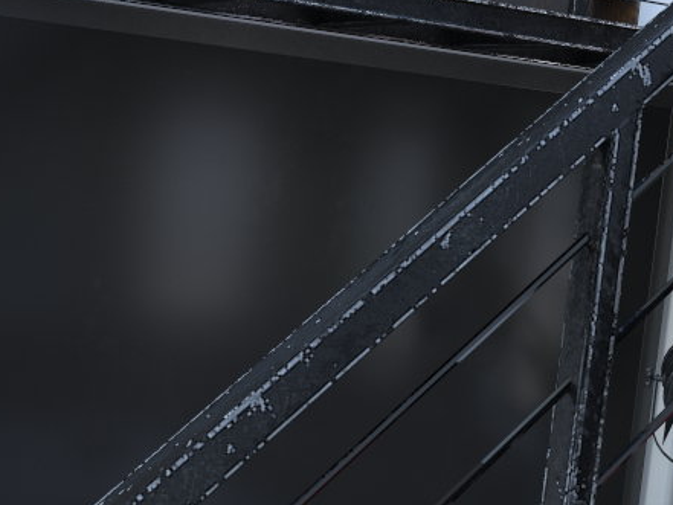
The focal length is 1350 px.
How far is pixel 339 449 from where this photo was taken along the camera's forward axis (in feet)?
16.6

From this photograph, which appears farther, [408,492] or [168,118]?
[408,492]

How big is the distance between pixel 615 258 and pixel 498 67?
14.0 feet

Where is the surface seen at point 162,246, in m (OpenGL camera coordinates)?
(-0.60, 0.02, -4.72)

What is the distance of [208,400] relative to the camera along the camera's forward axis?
191 inches

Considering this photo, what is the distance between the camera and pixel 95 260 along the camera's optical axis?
4.64m

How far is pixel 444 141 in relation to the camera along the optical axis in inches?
200

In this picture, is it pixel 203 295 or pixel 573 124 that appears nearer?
pixel 573 124

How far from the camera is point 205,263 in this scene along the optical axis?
478 cm

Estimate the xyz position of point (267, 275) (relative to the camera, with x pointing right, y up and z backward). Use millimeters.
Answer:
(-244, -80, -4872)

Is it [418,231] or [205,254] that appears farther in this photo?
[205,254]

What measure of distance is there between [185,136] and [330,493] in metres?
1.44

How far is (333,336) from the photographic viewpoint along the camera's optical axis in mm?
856

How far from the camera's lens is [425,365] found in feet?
16.9

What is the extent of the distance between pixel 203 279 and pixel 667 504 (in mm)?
2175

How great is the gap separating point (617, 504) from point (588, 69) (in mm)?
1816

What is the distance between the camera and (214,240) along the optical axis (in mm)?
4782

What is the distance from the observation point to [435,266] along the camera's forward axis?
88cm

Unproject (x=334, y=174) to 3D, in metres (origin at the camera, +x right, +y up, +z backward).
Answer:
(0.00, 0.28, -4.92)

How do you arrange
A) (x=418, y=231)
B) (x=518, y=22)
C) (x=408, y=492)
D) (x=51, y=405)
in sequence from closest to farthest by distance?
(x=418, y=231), (x=518, y=22), (x=51, y=405), (x=408, y=492)

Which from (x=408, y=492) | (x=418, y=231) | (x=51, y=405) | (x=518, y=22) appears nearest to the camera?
(x=418, y=231)

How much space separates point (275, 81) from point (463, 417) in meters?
1.50

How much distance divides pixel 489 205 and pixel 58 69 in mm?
3799
